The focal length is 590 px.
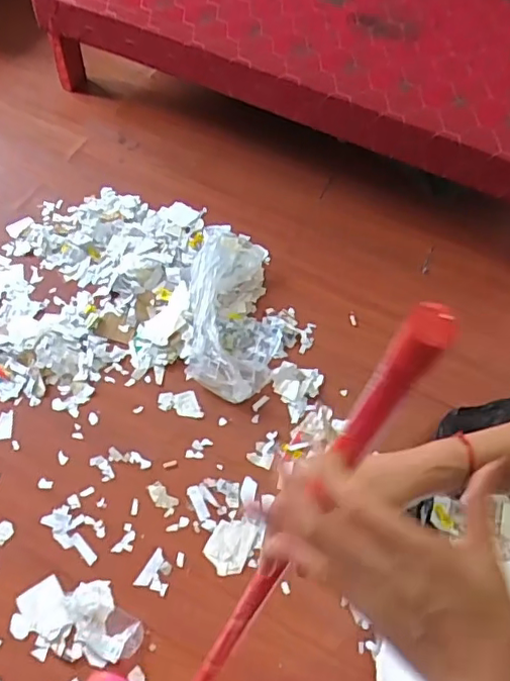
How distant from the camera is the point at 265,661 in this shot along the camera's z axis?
114.4cm

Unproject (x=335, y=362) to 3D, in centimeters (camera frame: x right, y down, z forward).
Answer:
(20.5, 5.4, 150.6)

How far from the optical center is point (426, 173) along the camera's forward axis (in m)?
1.515

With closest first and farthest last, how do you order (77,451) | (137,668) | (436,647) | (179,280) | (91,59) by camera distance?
(436,647) → (137,668) → (77,451) → (179,280) → (91,59)

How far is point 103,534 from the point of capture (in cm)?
126.0

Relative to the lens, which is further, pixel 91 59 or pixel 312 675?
pixel 91 59

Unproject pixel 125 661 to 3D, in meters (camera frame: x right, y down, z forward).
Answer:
(-0.246, 0.609, 1.136)

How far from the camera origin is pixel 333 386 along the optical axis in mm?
1467

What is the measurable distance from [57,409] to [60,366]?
0.355ft

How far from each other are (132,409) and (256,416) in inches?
11.59

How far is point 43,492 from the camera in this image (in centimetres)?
128.8

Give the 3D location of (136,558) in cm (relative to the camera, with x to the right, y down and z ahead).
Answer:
(-24.8, 45.5, 124.2)

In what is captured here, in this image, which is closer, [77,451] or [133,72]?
[77,451]

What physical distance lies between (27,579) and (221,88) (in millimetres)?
1309

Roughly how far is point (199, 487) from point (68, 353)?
1.519ft

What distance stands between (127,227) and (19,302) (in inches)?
14.04

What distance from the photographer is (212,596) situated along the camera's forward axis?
121.1 cm

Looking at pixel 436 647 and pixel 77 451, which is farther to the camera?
pixel 77 451

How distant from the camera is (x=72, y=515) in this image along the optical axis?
1273 mm

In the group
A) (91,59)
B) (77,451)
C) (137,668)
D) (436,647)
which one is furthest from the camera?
(91,59)

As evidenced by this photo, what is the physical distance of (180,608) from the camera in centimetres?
119.5

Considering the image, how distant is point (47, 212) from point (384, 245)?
951mm

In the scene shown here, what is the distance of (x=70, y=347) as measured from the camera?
4.725 ft
